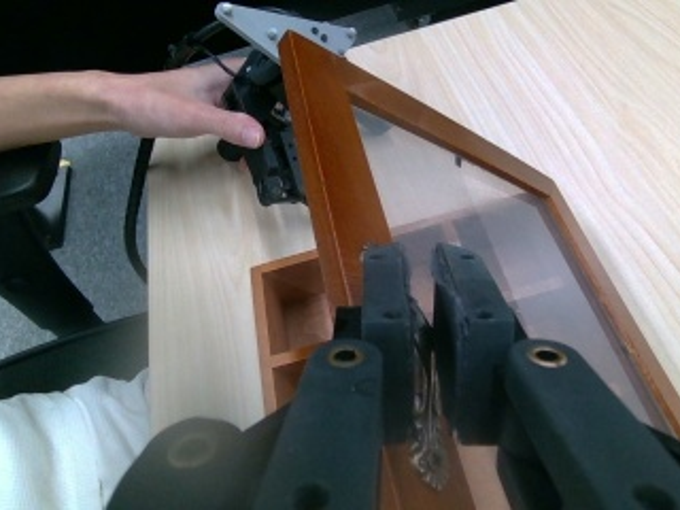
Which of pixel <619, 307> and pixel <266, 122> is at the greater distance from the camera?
pixel <266, 122>
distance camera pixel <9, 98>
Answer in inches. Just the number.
13.6
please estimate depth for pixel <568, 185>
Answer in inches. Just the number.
13.7
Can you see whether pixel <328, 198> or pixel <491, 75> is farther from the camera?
pixel <491, 75>
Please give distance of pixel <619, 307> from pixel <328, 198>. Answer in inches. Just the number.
8.3
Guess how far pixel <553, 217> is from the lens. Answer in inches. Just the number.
11.6
